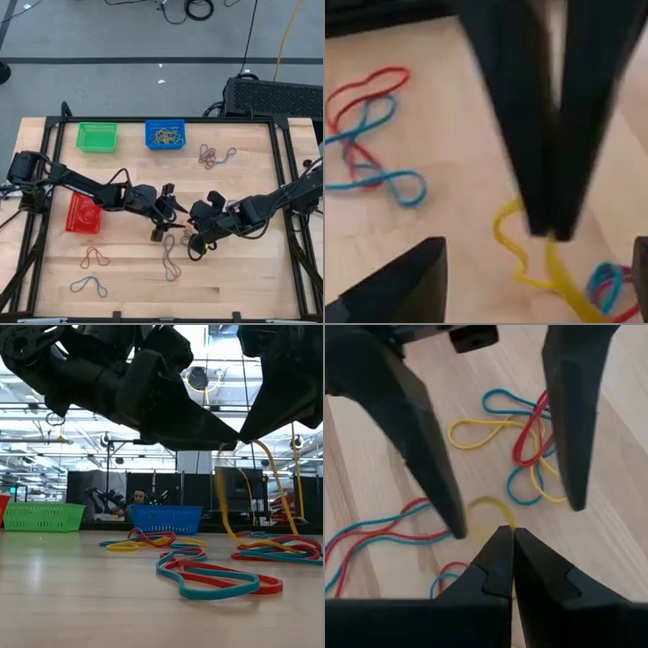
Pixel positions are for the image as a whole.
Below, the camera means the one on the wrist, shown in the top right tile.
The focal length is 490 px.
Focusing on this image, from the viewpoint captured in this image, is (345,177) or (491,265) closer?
(491,265)

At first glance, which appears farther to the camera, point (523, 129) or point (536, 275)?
point (536, 275)

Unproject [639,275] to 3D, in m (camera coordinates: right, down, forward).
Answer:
(0.033, 0.025, 0.102)

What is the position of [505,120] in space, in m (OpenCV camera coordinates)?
(0.004, -0.009, 0.103)

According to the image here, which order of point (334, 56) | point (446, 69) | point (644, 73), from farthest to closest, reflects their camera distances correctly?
point (334, 56) > point (446, 69) > point (644, 73)

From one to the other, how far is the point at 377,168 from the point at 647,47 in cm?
22.4

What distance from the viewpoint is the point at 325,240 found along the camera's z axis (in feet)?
0.862

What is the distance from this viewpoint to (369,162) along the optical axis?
30.6 cm

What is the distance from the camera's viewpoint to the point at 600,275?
0.747ft

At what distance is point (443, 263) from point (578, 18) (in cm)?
5.5

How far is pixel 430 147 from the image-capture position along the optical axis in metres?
0.311

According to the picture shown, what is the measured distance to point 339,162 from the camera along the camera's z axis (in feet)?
1.012

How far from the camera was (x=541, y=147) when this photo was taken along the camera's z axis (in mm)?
102

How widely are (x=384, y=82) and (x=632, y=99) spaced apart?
0.597 feet

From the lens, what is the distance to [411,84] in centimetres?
36.6

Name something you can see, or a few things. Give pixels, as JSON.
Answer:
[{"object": "yellow rubber band", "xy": [572, 293]}]

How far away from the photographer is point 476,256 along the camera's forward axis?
0.800 feet
